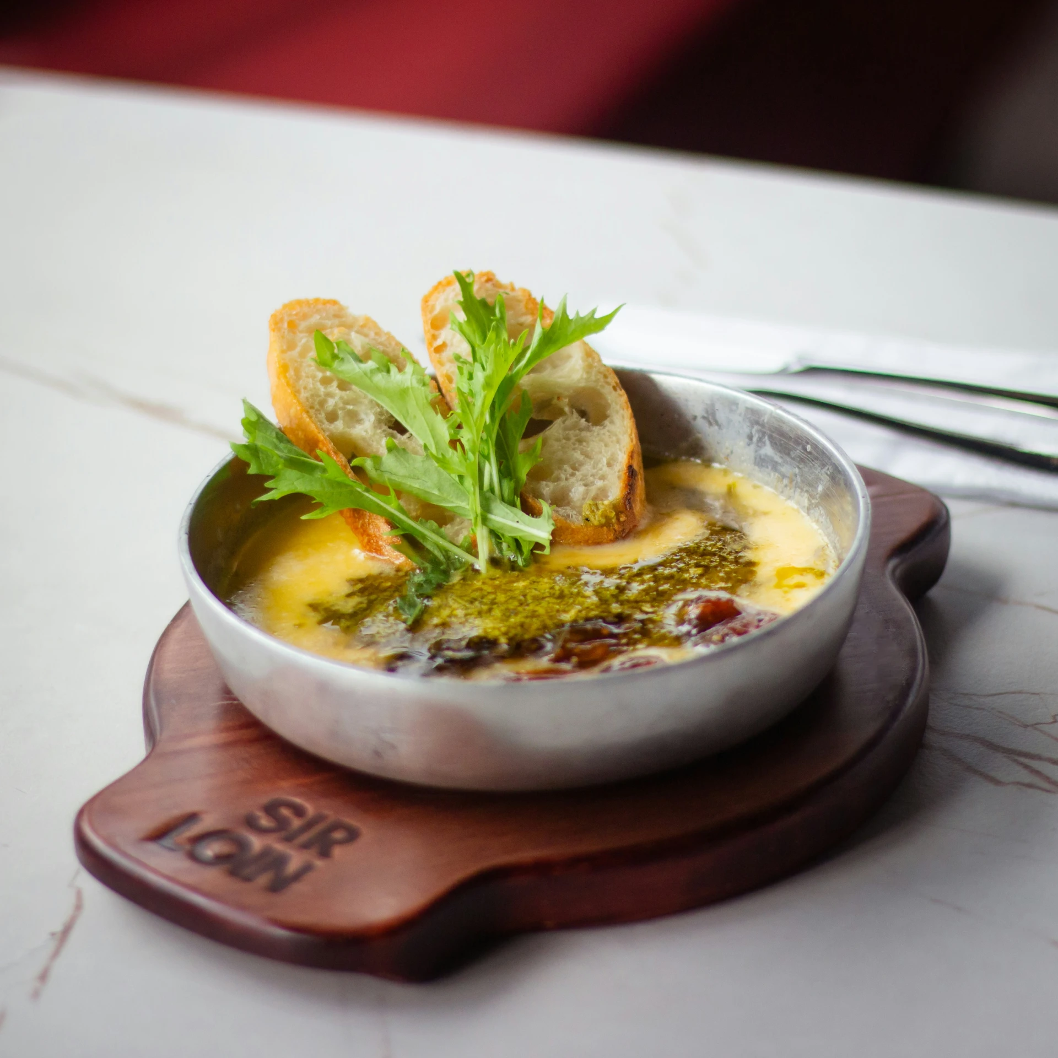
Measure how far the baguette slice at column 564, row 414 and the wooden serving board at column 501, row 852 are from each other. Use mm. They're about 161 millimetres apart.
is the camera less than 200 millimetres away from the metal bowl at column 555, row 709 no
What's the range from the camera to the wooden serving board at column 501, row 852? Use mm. Somewhere near 392 millimetres.
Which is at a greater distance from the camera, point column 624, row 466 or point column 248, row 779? Point column 624, row 466.
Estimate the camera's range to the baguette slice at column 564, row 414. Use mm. Roughly 516 millimetres.
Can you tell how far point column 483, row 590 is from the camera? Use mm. Roughly 462 millimetres.
